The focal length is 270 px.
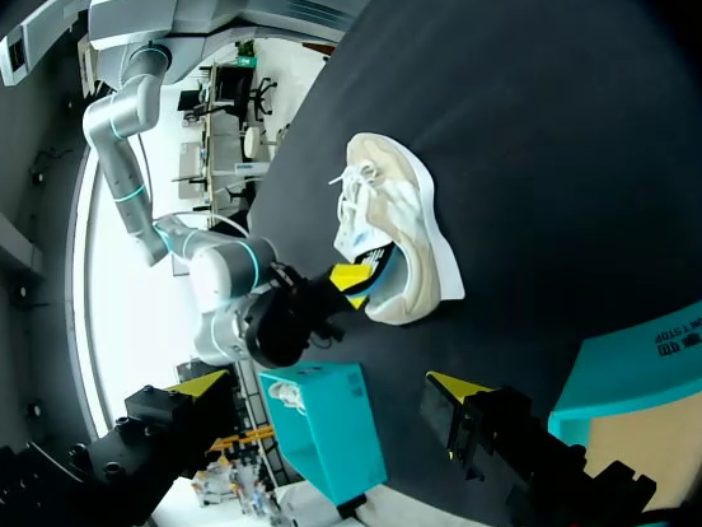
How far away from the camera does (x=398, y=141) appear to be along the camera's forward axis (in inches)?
14.97

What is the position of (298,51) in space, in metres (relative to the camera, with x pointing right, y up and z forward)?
(-0.528, 2.408, 2.299)

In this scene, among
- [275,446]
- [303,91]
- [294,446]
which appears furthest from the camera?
[275,446]

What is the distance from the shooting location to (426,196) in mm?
326

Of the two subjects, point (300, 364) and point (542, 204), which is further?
point (300, 364)

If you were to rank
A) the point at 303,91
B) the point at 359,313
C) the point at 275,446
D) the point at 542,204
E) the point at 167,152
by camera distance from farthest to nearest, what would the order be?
the point at 167,152
the point at 275,446
the point at 303,91
the point at 359,313
the point at 542,204

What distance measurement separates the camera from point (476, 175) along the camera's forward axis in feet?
0.935

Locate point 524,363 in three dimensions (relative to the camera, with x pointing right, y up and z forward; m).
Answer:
(0.203, -0.111, 0.247)

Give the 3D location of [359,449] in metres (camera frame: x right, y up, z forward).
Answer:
(0.025, -0.381, 0.457)

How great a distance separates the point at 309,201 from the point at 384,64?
0.369 m

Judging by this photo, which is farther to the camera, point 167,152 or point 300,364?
point 167,152

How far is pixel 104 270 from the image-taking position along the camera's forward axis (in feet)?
7.397

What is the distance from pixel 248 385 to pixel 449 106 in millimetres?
3318

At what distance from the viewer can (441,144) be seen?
1.042 ft

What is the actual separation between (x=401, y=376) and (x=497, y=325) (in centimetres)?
20.8

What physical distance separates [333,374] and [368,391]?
0.285ft

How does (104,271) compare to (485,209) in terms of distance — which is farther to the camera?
(104,271)

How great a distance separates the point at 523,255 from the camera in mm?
249

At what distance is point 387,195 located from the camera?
315 mm

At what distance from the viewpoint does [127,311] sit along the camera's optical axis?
231.8cm

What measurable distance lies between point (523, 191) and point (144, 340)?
344.8 centimetres

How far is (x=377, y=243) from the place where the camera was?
295 millimetres

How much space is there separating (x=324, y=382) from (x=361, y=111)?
1.675 ft
